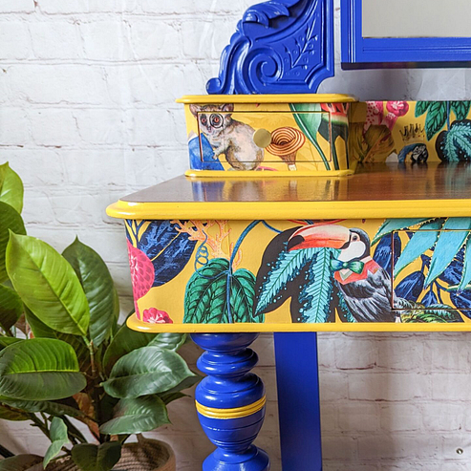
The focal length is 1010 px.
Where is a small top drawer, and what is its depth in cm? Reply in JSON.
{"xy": [267, 134], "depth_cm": 154.1}
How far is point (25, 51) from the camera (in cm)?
176.9
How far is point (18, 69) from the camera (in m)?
1.779
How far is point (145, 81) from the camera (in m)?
1.774
